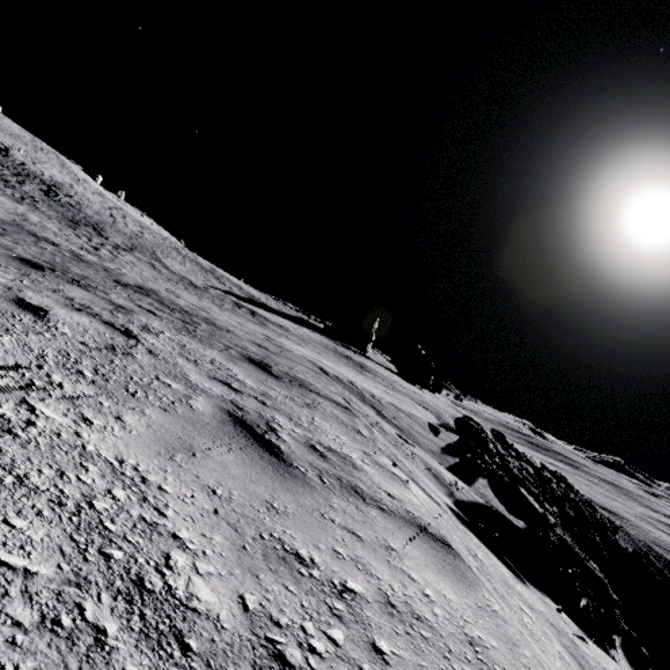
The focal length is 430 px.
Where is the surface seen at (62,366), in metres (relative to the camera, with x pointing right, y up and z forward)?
(-1.85, -0.22, 2.81)

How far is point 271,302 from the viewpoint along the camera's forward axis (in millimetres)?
59494

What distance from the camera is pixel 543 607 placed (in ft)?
16.9

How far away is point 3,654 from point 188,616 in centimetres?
56

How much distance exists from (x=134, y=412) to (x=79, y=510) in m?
1.26

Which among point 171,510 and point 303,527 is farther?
point 303,527

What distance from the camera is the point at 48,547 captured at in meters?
1.30

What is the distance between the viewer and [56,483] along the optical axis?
63.5 inches

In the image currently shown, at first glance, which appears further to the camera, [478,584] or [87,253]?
[87,253]

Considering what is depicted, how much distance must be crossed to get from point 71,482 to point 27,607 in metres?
0.67

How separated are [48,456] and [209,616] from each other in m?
0.97

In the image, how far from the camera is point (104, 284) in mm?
8845

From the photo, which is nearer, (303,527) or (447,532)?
(303,527)

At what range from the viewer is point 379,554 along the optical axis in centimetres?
258

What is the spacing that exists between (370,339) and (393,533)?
60.6m

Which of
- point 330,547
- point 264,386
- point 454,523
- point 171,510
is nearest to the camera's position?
point 171,510

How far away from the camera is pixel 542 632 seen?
425 cm

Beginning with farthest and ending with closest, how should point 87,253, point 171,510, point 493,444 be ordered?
point 493,444
point 87,253
point 171,510

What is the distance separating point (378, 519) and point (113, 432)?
6.32 feet

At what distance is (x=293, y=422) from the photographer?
4.57 metres

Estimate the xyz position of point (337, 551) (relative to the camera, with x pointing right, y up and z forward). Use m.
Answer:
(0.01, -1.20, 2.35)

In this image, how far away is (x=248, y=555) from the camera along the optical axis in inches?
74.1

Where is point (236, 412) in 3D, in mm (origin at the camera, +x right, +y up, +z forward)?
(-919, -719, 3896)
